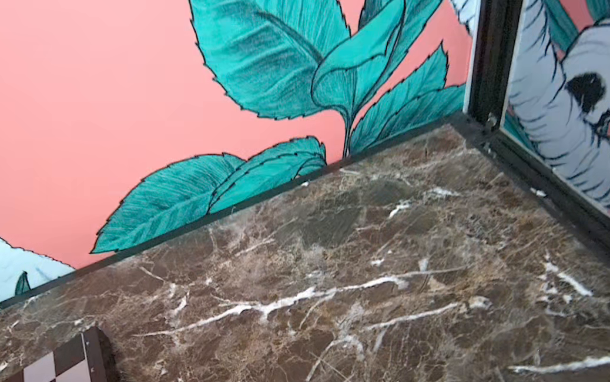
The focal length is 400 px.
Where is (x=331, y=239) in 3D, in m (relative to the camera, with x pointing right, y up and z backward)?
(0.026, -0.051, -0.435)

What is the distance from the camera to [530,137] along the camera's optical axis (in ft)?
1.786

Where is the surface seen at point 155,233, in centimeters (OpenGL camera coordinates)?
(-20.8, -5.5, -52.1)

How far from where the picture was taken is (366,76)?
1.681 feet

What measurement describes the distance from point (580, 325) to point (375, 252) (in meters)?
0.170

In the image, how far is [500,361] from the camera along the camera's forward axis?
321mm

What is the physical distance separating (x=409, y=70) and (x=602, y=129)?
203mm

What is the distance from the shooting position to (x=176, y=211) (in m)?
0.514

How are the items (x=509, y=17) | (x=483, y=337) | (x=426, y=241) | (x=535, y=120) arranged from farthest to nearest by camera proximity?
(x=535, y=120), (x=509, y=17), (x=426, y=241), (x=483, y=337)

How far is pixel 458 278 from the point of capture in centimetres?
37.8

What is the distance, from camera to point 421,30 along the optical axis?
1.655ft

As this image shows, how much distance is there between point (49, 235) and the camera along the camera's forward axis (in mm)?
466

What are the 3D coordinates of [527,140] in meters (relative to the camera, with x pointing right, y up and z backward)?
(0.276, 0.054, -0.552)

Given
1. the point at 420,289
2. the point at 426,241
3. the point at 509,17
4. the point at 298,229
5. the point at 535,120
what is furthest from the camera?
the point at 535,120

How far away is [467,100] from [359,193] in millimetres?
216

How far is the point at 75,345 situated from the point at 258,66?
0.338 metres

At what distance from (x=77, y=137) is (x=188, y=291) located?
204 mm

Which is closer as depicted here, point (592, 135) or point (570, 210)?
point (570, 210)

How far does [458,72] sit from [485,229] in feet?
0.738

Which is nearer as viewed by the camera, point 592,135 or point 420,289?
point 420,289

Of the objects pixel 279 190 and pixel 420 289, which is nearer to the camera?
pixel 420 289

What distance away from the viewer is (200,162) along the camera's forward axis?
1.612ft

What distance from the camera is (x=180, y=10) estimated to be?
399 millimetres
